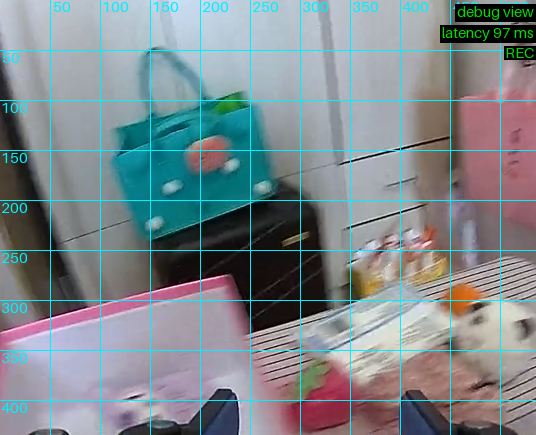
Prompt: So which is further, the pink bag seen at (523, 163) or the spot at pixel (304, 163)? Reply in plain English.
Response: The spot at pixel (304, 163), I'd say.

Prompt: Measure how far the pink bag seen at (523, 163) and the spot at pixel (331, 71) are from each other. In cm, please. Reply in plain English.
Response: Roughly 47 cm.

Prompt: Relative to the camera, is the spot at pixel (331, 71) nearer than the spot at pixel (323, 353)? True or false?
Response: False.

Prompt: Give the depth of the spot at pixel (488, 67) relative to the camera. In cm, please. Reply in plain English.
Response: Roughly 107 cm from the viewpoint.

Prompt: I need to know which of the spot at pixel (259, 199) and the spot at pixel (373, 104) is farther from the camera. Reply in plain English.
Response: That's the spot at pixel (373, 104).

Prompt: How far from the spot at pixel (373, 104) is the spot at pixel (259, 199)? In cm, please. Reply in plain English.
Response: 40 cm

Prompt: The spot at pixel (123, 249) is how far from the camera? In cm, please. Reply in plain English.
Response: I'd say 113 cm.

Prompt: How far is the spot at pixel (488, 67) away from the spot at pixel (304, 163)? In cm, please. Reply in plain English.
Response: Roughly 49 cm in a straight line.

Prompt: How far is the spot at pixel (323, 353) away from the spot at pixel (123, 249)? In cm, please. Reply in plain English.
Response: Close to 80 cm.

